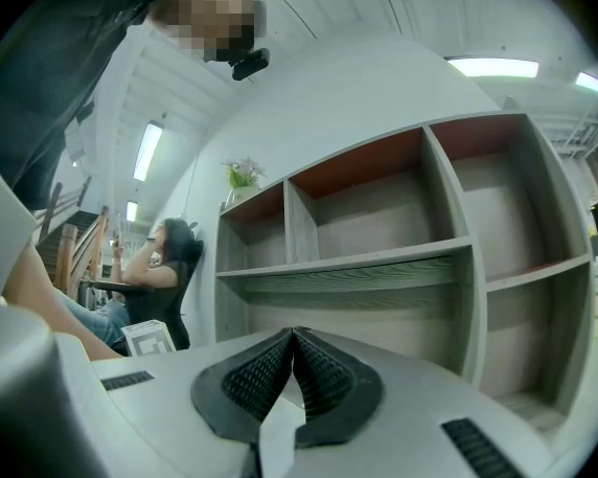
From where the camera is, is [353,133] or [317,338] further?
[353,133]

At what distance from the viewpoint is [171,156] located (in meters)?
1.88

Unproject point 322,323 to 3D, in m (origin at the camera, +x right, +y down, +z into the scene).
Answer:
(0.062, 0.219, 0.374)

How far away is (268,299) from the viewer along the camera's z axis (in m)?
0.49

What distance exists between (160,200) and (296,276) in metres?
3.75

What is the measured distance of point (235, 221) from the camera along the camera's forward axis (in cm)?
58.0

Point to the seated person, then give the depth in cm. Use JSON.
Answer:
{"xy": [164, 259], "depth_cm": 63.5}

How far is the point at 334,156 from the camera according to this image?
30.4 cm

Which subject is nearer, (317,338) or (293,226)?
(317,338)

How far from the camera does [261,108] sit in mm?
863

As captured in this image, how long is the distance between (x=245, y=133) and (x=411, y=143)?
0.99 m

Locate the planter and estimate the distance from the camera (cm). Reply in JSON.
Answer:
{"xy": [240, 174], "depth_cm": 50.2}

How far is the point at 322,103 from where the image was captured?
0.55m

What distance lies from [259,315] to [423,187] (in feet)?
1.98

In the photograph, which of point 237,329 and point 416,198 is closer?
point 416,198

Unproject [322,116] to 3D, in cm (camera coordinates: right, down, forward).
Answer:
(9.3, -48.0, 53.4)

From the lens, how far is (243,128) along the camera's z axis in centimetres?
93.8

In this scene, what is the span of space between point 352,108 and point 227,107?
5.645 feet

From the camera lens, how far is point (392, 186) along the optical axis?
1.150 feet
